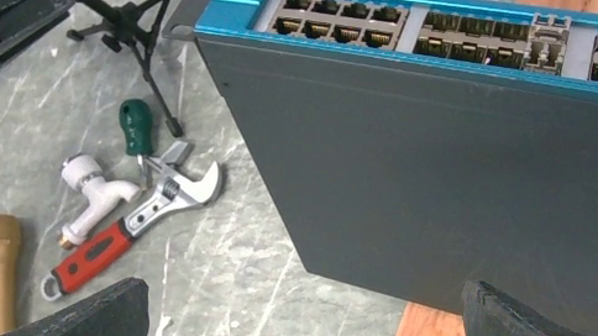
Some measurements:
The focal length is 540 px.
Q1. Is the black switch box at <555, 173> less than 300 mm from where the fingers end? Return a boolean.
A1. true

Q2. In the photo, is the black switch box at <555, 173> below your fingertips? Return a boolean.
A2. false

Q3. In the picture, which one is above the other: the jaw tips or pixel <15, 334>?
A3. the jaw tips

